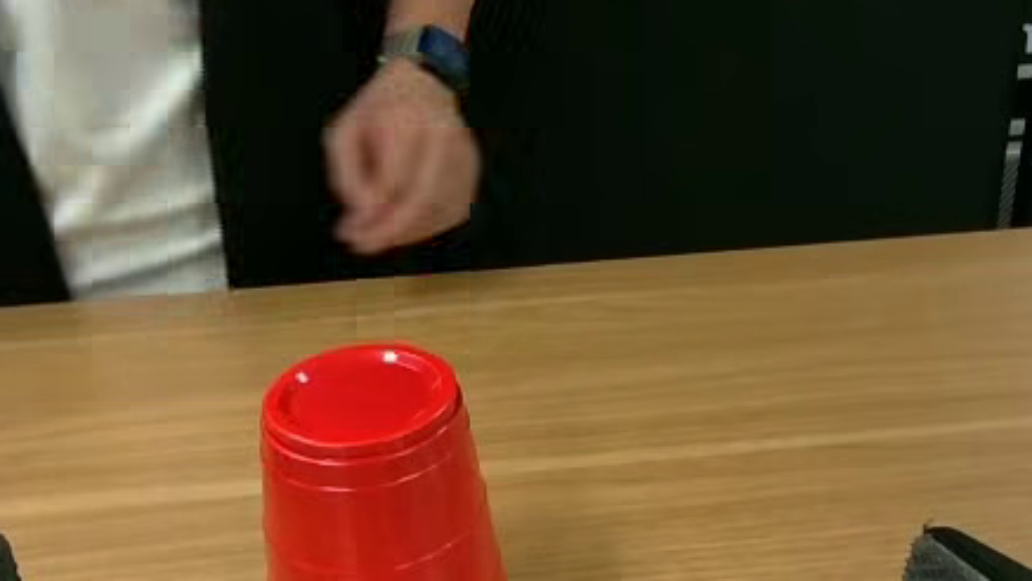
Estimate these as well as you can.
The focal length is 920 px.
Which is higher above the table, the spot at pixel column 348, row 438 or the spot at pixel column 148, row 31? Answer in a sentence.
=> It's the spot at pixel column 148, row 31.
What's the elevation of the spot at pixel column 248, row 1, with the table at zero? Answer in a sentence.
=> It's 19.3 cm up.
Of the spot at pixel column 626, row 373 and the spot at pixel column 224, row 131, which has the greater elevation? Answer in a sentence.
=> It's the spot at pixel column 224, row 131.
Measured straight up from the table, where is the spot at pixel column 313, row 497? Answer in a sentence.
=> Its height is 9.7 cm.
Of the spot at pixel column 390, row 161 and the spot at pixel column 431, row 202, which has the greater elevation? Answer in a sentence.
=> The spot at pixel column 390, row 161 is higher.
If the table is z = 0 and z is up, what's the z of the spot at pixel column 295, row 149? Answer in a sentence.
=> Its height is 8.6 cm.
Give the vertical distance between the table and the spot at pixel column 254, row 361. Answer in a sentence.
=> Its height is 0.0 cm.
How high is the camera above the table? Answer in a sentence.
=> It's 26.1 cm up.
